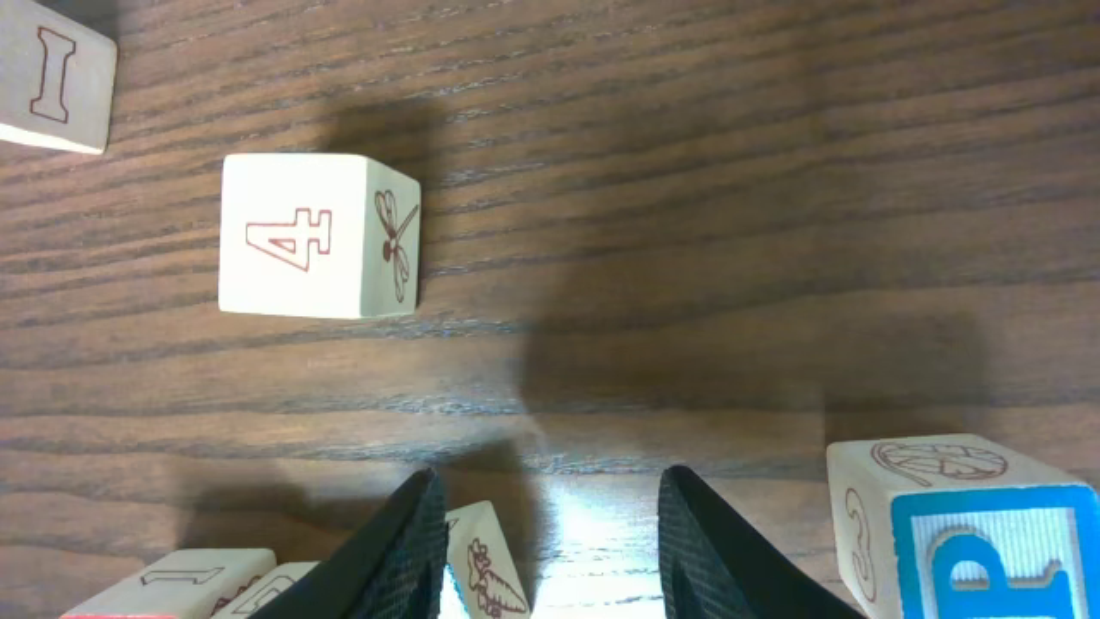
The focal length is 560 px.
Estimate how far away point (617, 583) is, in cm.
12.6
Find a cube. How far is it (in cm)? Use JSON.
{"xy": [59, 59], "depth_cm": 13.1}
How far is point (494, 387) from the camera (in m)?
0.130
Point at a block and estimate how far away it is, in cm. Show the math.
Pixel: (318, 208)
Edges: (222, 232), (418, 239)
Apparent size = sqrt((418 - 222)**2 + (239 - 232)**2) = 196 px
Physical size ~ 3.9 cm
Distance from the camera = focal length * physical size / apparent size = 560 * 3.9 / 196 = 11.1 cm
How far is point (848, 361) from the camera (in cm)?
11.8
